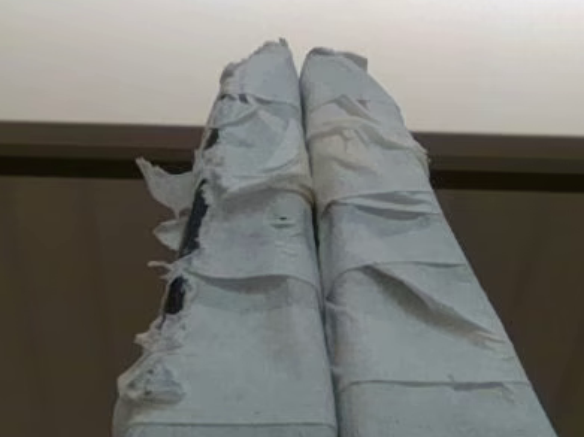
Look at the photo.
How far from the camera would you say point (142, 52) is?
A: 53.1 cm
B: 116.7 cm
C: 256.3 cm
D: 562.9 cm
A: 53.1 cm
In this picture, how far from the camera is point (150, 27)?
A: 23.1 cm
B: 84.8 cm
C: 55.0 cm
D: 35.6 cm
C: 55.0 cm
From the camera, how far is point (30, 169)?
A: 75.1 cm
B: 50.3 cm
C: 22.5 cm
D: 33.7 cm
B: 50.3 cm
